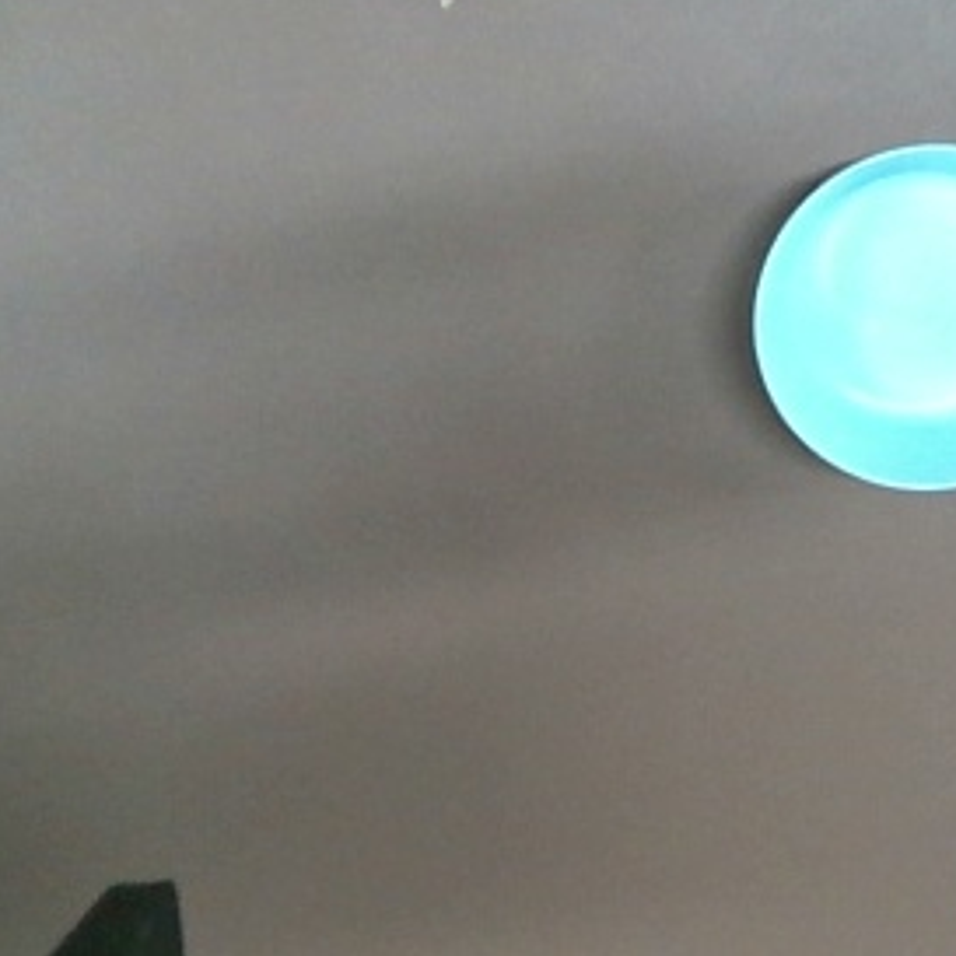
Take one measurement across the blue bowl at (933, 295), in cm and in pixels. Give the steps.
True size ≈ 12.0 cm
Edge pixels: (931, 145), (931, 488)
Size in the image = 488 - 145 = 343 px
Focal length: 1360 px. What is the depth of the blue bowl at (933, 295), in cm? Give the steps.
Depth = focal length * true size / size in the image = 1360 * 12.0 / 343 = 47.6 cm
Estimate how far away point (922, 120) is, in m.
0.472
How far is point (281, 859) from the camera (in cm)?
57.2
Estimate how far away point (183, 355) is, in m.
0.513
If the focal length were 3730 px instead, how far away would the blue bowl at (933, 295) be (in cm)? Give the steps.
Depth = focal length * true size / size in the image = 3730 * 12.0 / 343 = 130.5 cm
